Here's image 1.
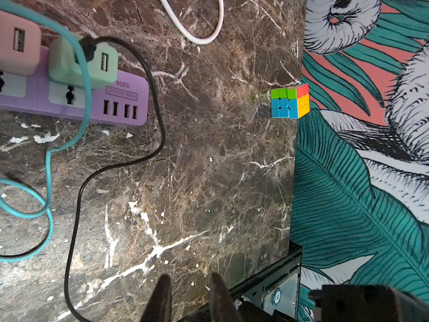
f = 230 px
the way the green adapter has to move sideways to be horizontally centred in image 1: right.
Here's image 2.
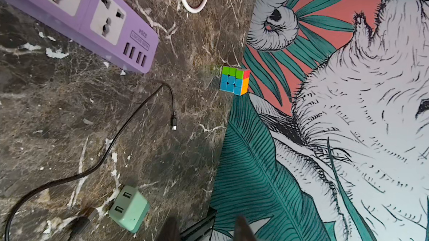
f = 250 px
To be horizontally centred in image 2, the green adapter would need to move right.
